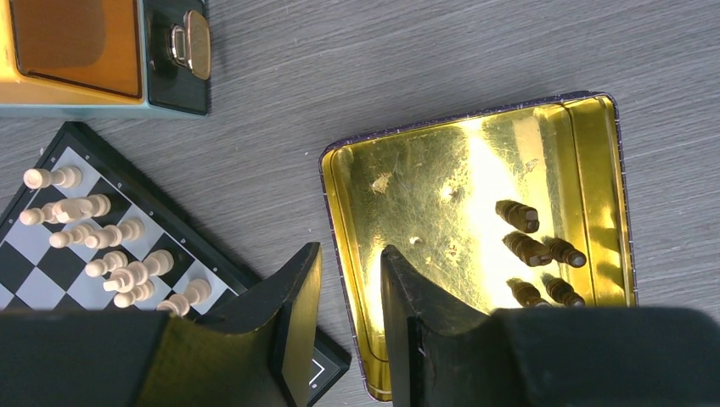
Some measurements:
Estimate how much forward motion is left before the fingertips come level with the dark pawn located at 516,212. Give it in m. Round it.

0.07 m

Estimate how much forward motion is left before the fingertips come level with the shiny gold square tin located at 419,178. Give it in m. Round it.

0.10 m

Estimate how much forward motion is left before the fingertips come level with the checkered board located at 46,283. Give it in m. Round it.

0.06 m

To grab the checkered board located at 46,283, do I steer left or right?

Left

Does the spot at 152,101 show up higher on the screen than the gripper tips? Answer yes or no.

Yes

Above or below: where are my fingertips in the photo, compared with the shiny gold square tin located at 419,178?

Below

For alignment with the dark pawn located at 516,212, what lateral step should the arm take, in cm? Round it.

11 cm right

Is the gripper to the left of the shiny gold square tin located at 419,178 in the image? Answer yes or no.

Yes

